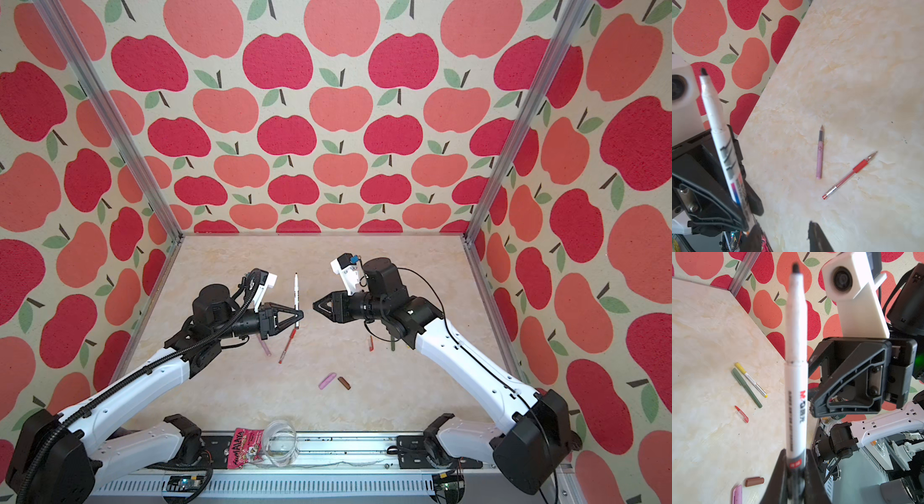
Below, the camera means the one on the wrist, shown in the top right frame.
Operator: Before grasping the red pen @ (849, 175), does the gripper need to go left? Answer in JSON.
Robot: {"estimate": false}
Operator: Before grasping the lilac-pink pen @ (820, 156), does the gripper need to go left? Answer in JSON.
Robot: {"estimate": false}
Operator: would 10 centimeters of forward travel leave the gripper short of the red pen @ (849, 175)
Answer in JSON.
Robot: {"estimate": true}
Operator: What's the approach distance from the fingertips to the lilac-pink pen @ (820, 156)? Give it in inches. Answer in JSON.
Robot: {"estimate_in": 10.6}
